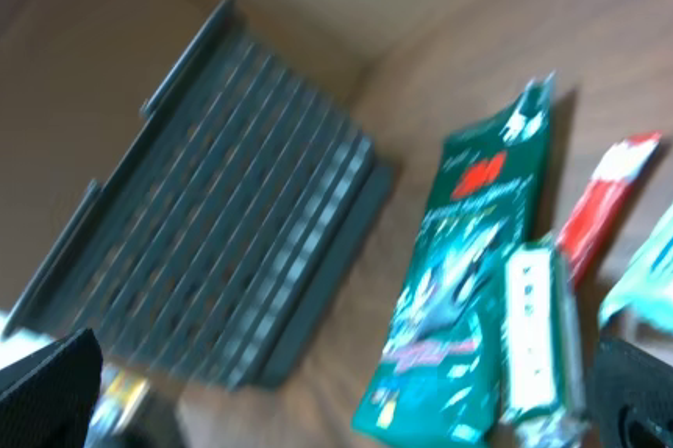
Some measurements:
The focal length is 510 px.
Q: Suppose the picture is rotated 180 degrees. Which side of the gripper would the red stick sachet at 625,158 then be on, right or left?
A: left
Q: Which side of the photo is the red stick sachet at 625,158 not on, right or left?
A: left
